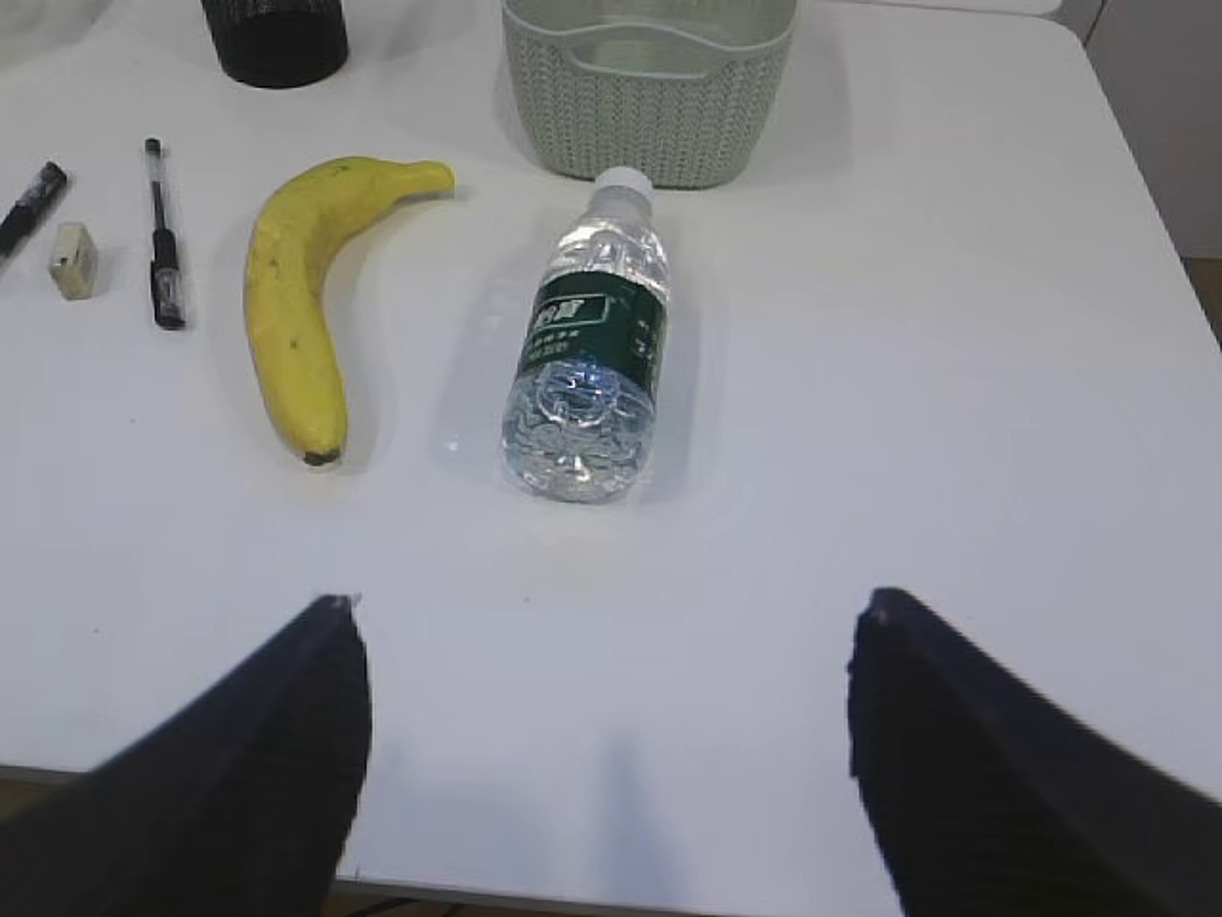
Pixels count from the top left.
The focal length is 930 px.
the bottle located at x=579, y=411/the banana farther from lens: banana
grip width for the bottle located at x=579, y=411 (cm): 5.6
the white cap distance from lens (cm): 46.1
